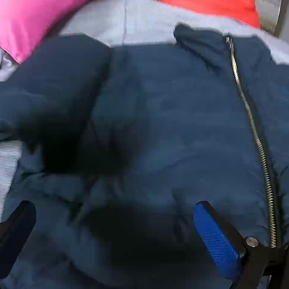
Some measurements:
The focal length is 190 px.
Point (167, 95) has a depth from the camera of 18.6 cm.
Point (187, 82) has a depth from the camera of 19.6 cm.
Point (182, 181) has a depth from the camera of 13.1 cm.
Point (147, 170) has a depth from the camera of 13.9 cm.
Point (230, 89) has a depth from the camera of 19.0 cm.
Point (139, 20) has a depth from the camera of 34.1 cm.
